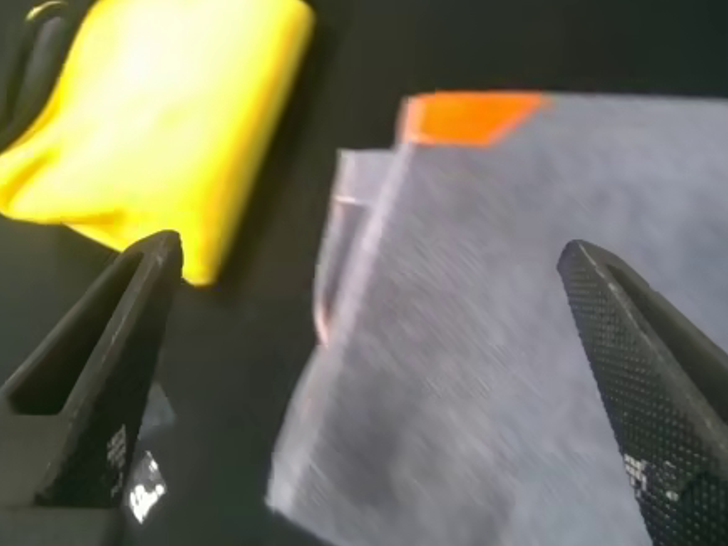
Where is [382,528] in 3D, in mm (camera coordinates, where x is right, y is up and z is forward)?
(6, -81, 173)

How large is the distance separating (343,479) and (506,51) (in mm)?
205

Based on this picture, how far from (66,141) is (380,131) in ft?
0.52

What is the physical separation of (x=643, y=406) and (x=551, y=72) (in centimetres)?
19.6

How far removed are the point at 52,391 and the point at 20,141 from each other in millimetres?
241

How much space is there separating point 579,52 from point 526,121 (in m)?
0.09

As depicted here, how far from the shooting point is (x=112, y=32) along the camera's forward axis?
279 mm

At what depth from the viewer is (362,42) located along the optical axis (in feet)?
0.94

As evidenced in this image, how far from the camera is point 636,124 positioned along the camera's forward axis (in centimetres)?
17.7

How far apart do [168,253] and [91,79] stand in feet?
0.71

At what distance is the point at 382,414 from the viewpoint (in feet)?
0.60

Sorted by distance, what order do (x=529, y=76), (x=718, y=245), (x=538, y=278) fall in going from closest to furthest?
(x=718, y=245)
(x=538, y=278)
(x=529, y=76)

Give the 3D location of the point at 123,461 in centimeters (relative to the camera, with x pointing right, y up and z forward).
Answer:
(-4.2, -3.2, 9.0)

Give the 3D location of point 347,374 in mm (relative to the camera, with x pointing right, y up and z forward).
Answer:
(-6, -35, 188)

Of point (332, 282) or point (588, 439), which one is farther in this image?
point (332, 282)

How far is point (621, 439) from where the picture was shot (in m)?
0.10

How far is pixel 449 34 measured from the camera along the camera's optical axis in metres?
0.27

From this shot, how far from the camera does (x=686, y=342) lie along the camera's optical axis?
3.78 inches

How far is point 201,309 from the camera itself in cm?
27.9

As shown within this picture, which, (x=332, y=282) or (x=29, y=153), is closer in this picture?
(x=332, y=282)

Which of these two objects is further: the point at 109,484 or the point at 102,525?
the point at 109,484

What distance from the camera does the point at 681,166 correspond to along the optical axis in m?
0.17

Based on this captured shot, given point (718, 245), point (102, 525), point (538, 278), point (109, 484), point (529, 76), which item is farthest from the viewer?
point (529, 76)
